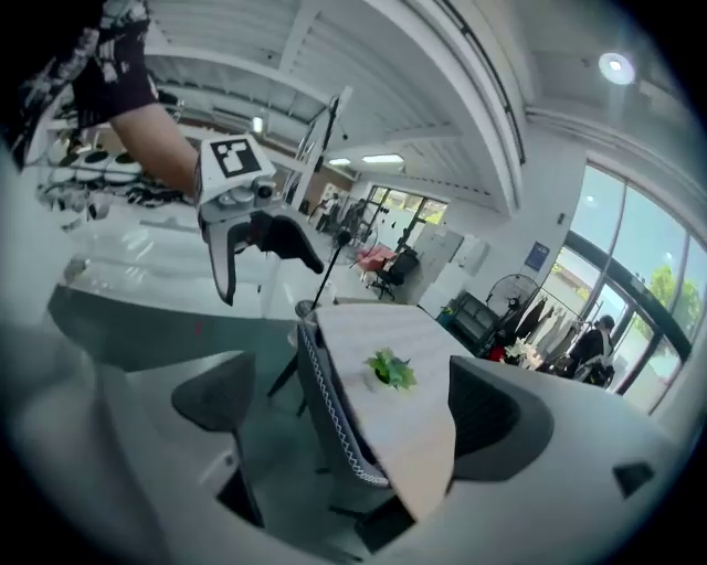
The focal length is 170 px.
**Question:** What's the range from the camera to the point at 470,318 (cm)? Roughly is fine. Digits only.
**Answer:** 265

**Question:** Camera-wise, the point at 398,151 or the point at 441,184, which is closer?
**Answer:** point at 398,151

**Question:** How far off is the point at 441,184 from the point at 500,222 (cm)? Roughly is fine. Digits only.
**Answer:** 178

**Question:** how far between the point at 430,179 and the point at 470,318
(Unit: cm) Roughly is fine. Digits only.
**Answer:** 342

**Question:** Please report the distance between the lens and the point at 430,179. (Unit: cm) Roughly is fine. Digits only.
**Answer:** 364

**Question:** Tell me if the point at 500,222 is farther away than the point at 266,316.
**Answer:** yes

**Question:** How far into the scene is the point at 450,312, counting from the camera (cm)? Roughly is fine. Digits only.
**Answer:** 269

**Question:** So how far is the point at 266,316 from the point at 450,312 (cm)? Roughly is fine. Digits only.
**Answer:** 285

